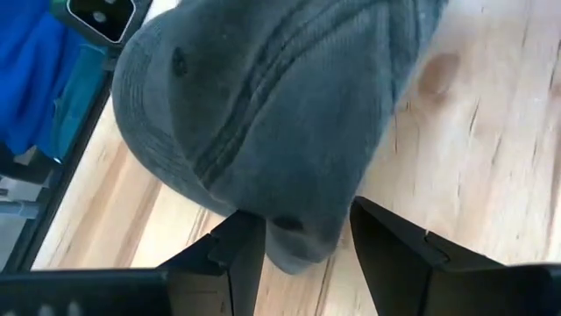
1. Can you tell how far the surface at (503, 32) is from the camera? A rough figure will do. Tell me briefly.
15 centimeters.
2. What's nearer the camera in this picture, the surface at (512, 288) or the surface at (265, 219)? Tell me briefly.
The surface at (512, 288) is closest.
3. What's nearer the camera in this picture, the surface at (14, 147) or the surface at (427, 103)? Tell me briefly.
Closer: the surface at (427, 103)
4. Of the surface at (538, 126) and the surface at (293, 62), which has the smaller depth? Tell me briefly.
It looks like the surface at (293, 62) is nearer.
